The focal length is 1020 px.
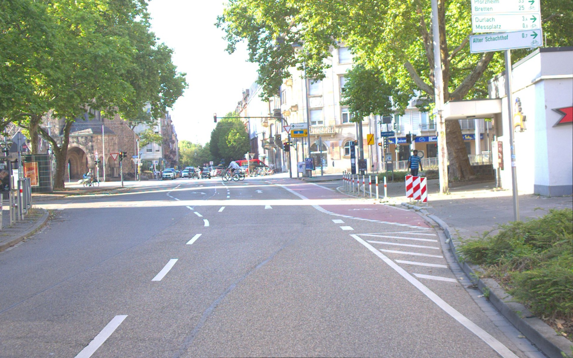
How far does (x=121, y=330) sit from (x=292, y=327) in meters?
1.60

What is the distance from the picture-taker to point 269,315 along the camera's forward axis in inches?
407

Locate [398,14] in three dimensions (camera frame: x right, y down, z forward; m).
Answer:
(4.08, -5.70, 36.48)

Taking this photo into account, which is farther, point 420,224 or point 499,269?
point 420,224

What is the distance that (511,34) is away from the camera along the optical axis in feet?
46.4

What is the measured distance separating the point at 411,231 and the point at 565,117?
33.3 ft

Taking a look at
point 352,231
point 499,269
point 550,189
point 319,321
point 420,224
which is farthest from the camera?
point 550,189

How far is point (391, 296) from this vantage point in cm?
1172

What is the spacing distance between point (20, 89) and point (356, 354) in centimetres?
5138

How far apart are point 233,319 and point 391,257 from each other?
671cm

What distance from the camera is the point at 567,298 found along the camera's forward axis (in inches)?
346

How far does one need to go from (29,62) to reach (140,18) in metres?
18.1

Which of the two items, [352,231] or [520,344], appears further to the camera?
[352,231]

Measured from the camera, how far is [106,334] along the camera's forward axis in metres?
9.40

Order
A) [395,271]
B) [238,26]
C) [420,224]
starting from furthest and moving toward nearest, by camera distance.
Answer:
[238,26] > [420,224] > [395,271]

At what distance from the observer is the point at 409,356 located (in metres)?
8.15

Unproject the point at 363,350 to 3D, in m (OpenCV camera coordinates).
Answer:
(0.65, 1.43, 8.41)

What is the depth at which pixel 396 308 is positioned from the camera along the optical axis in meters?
10.8

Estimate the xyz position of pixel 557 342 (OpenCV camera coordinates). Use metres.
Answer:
(2.15, 1.30, 8.05)

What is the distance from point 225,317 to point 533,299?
3.10 metres

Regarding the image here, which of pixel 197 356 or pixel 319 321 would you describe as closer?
pixel 197 356

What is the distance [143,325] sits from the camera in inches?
389

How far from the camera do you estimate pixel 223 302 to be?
1131 cm
